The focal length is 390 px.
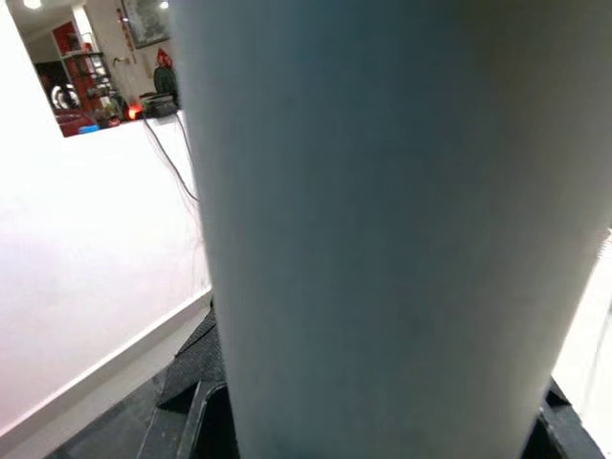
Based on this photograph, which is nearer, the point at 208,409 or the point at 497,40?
the point at 497,40

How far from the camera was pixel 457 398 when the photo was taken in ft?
0.183

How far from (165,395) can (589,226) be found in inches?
2.77

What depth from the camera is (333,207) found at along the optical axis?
4.3 centimetres

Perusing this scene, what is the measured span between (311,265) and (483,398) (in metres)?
0.034

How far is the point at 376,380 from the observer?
0.054 meters

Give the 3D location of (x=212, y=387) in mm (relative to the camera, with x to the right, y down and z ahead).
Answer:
(-17, 28, 68)

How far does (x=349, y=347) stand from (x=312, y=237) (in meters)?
0.016

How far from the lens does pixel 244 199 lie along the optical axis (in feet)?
0.151

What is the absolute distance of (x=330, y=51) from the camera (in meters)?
0.037

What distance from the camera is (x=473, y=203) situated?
0.042 meters

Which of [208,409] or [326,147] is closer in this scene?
[326,147]

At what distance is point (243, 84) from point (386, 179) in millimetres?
18

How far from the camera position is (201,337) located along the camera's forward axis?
0.267 feet

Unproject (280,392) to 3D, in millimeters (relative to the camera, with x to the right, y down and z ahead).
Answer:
(-4, 24, 57)

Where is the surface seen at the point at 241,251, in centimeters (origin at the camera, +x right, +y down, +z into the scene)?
(-0.9, 0.3, 5.0)

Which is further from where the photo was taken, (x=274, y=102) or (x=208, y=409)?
(x=208, y=409)

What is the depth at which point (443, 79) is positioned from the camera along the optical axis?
3.8 centimetres

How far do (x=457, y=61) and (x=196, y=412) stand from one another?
63 mm

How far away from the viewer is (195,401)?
6.6cm
